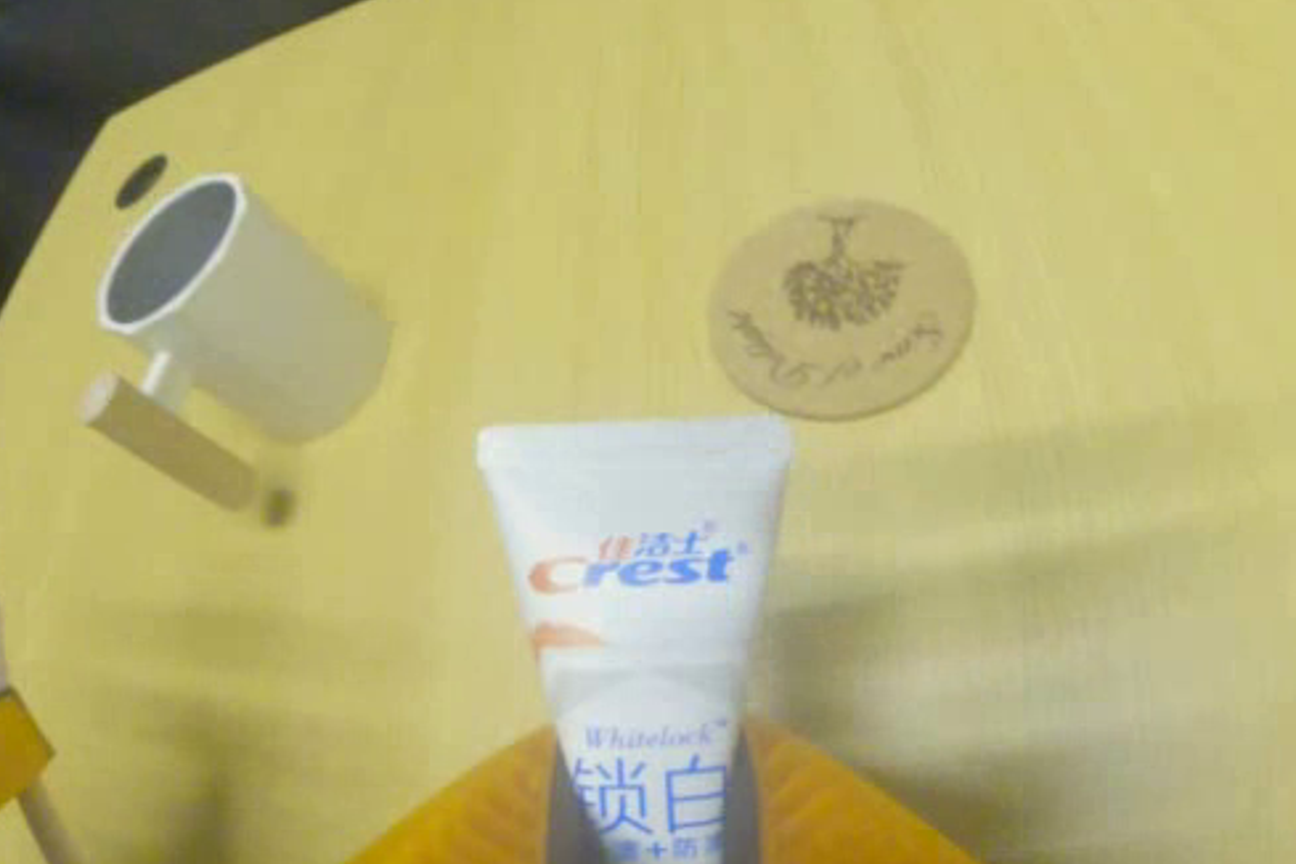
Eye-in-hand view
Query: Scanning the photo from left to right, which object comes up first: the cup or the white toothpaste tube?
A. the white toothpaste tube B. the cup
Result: B. the cup
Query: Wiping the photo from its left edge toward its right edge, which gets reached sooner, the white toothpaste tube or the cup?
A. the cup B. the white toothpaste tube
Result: A. the cup
